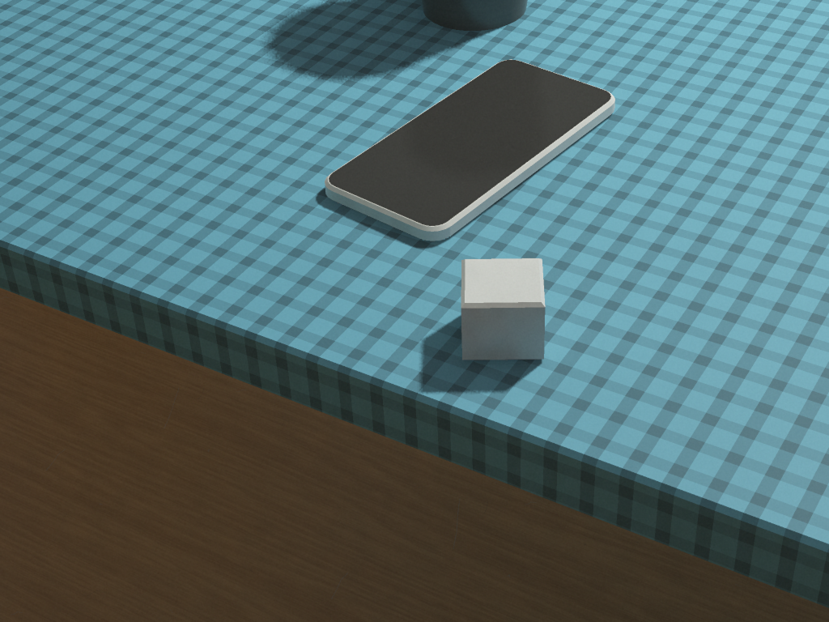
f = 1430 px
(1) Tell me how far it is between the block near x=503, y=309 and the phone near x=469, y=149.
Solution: Roughly 0.146 meters
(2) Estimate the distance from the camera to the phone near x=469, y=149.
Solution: Roughly 0.668 meters
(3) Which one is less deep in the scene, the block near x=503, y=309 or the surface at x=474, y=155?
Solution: The block near x=503, y=309
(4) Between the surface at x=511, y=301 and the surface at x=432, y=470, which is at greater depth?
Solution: The surface at x=432, y=470
